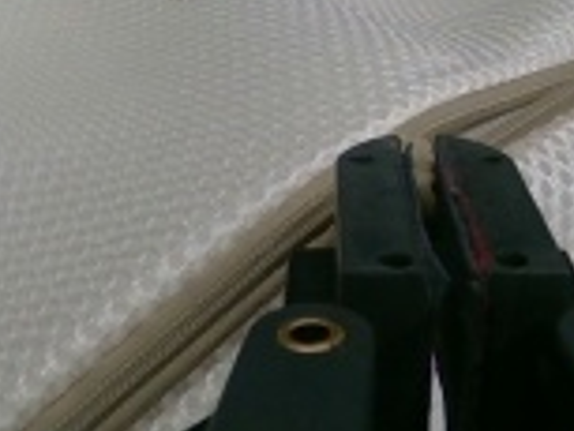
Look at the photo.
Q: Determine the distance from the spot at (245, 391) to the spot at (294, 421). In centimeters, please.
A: Just about 0.6 cm.
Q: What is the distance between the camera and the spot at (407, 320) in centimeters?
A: I'd estimate 8.1 cm.
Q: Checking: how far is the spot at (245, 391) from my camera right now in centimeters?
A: The camera is 6.8 cm from the spot at (245, 391).
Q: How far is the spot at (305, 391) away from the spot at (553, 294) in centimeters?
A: My estimate is 2.8 cm.
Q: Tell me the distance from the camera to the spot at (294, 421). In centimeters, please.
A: Roughly 6.4 cm from the viewpoint.
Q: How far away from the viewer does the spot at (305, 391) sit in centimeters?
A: Looks like 6.7 cm.
